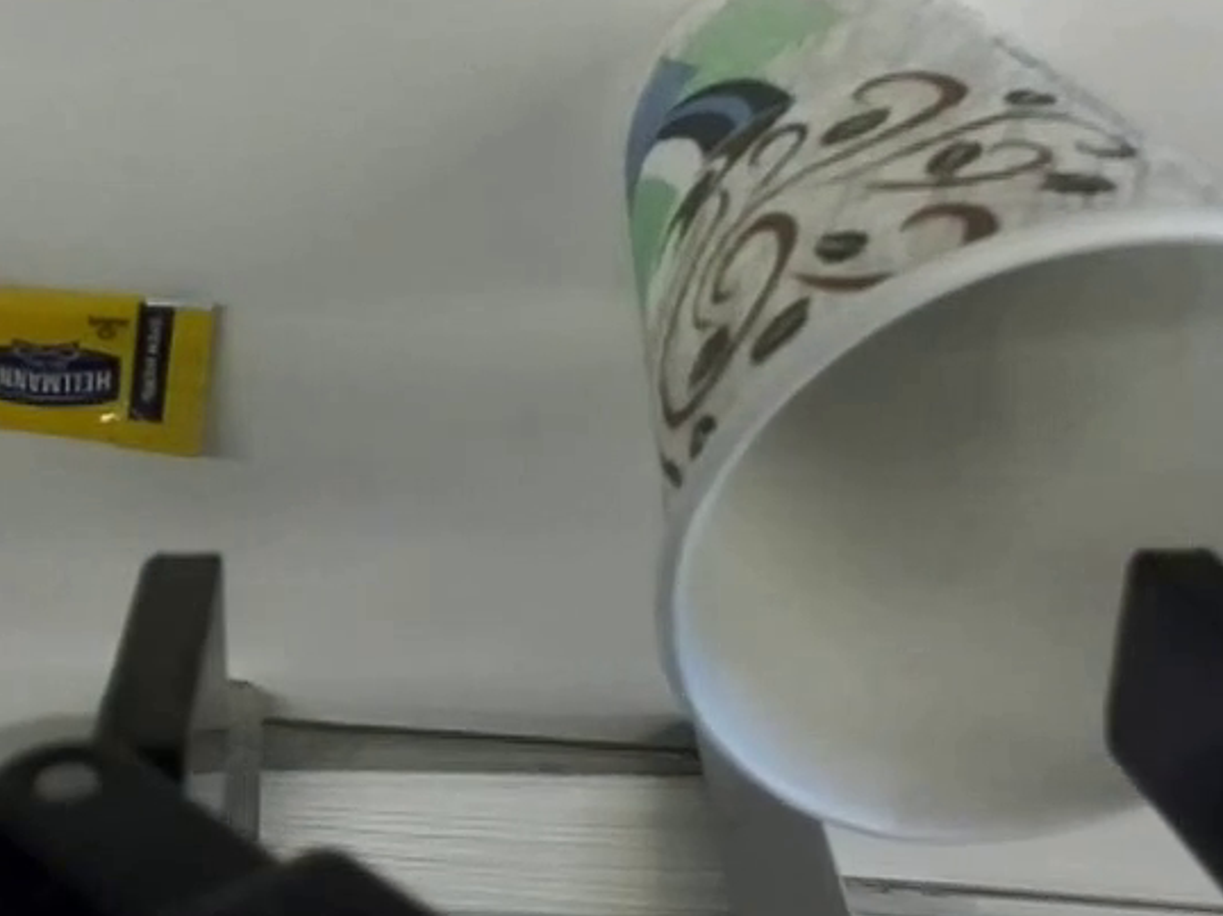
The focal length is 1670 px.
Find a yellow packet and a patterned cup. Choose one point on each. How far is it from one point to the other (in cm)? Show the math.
Yellow packet: at (7, 357), depth: about 29.2 cm
Patterned cup: at (917, 232), depth: about 16.7 cm
Difference across the image: about 11.8 cm
Depth difference = 29.2 - 16.7 = 12.5 cm
Distance = sqrt(difference across the image^2 + depth difference^2) = sqrt(11.8^2 + 12.5^2) = 17.2 cm
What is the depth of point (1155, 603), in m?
0.147
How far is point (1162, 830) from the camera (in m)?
0.388
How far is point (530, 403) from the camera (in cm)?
30.8
